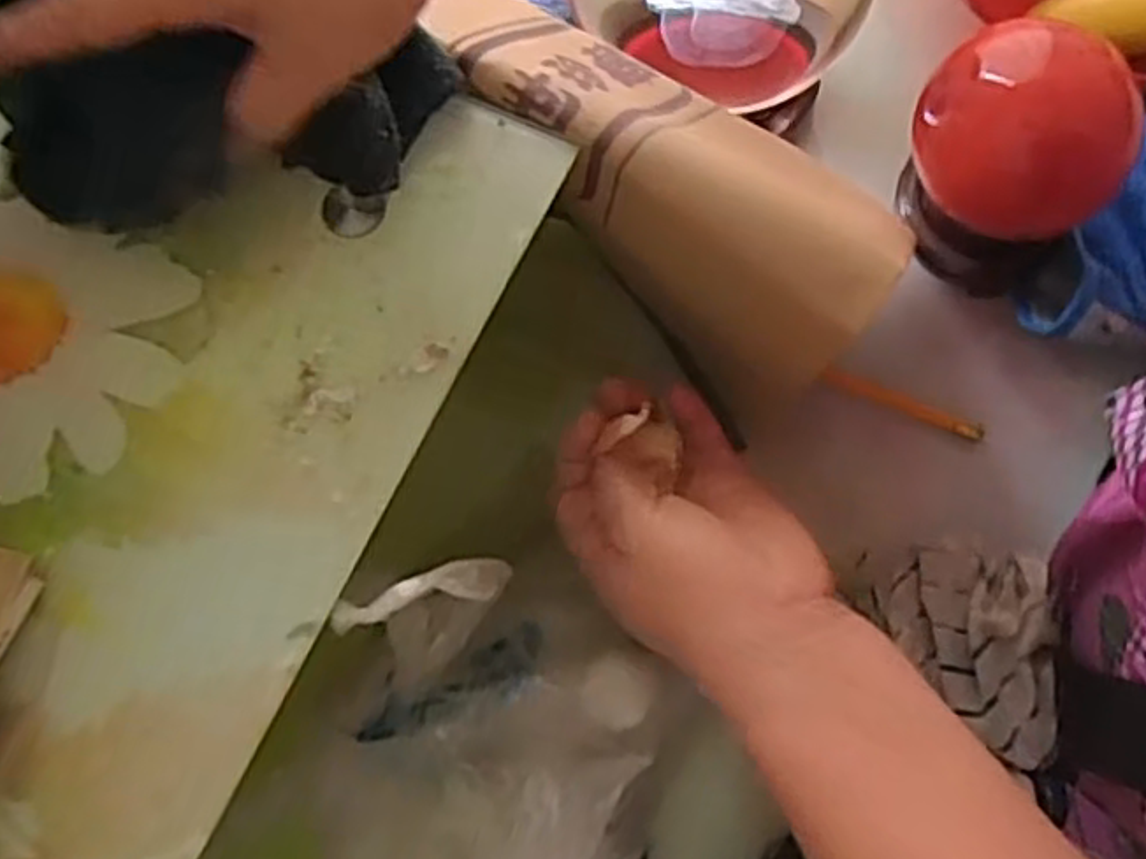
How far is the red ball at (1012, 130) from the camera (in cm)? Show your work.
Edge pixels: (911, 128), (1144, 128)
True span ~ 10.3 cm
Span in pixels = 1144 - 911 = 233 px
Focal length ~ 1090 px
Distance = focal length * true span / span in pixels = 1090 * 10.3 / 233 = 48.2 cm
